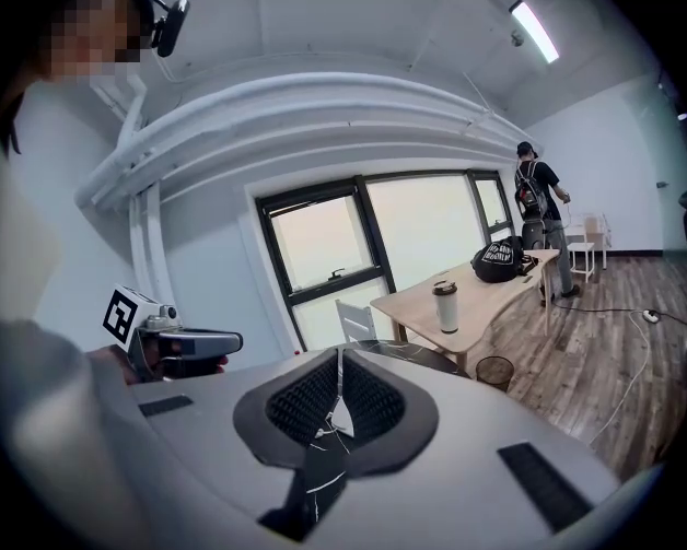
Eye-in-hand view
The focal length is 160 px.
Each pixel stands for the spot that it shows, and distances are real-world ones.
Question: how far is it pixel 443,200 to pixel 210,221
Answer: 2288 mm

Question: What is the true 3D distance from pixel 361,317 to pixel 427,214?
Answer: 1446 mm

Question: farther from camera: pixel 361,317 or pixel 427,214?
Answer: pixel 427,214

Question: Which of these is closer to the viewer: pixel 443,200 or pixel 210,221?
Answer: pixel 210,221

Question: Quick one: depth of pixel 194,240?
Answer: 906 mm

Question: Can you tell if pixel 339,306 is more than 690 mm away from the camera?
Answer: yes

